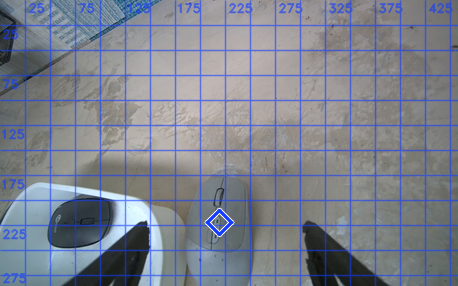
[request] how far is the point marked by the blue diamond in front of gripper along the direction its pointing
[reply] Approximately 41 millimetres
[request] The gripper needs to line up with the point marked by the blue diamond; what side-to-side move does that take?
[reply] Left 8 millimetres
